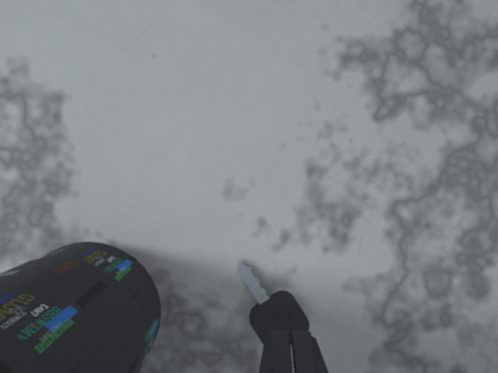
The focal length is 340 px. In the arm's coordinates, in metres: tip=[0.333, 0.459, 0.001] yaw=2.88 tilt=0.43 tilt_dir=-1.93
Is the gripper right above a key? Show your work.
Key: at (272, 308)
Where the gripper would land: (274, 286)
Error right in the picture ≈ -0.002 m
Error up in the picture ≈ -0.010 m
Picture right, in the arm's axes = (cos(yaw), sin(yaw)) = (cos(2.88), sin(2.88)) = (-0.966, 0.259)
Picture up, in the arm's axes = (-sin(yaw), cos(yaw)) = (-0.259, -0.966)
Move = error right · picture right + error up · picture up = -0.002 · (-0.966, 0.259) + (-0.010) · (-0.259, -0.966) = (0.005, 0.009) m
New position = tip + move = (0.333, 0.459) + (0.005, 0.009) = (0.338, 0.468) m
Distance to move = √(0.005² + 0.009²) = 0.010 m
Lined up (within 0.02 m)? 0.010 < 0.02, so yes
